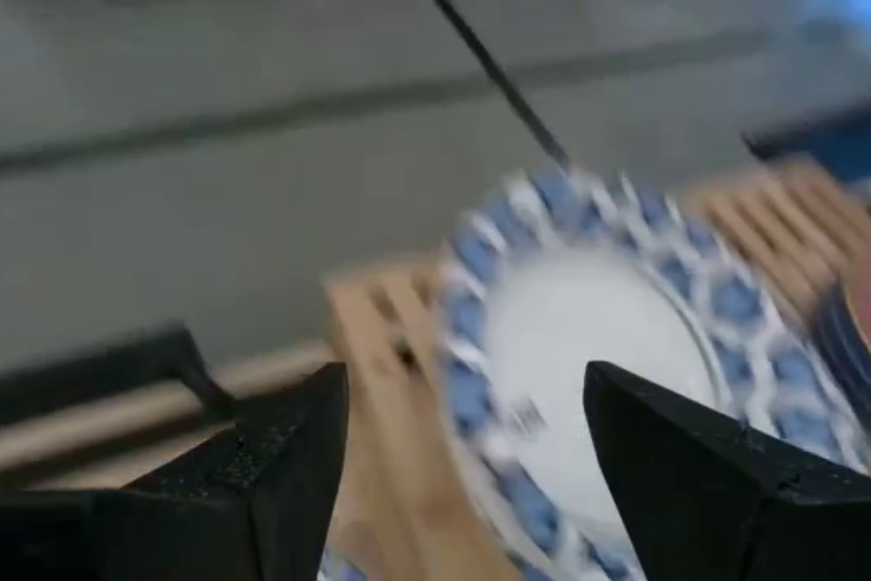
Test item: indicate whether the patterned dish at column 562, row 215 is located left or right of the gripper. Tell me briefly. -> From what I can see, right.
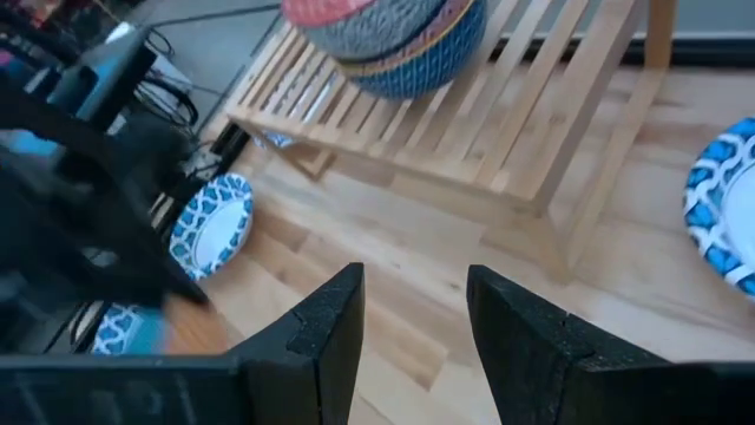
Test item: indicate whether the patterned dish at column 720, row 198 is located left or right of the gripper. Tell me briefly. -> From what I can see, right.
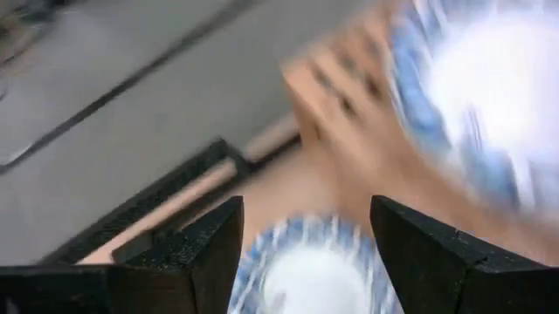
Test item: indicate whether the patterned dish at column 311, row 271 is located left or right of the gripper. Tell me briefly. -> From what I can see, right.
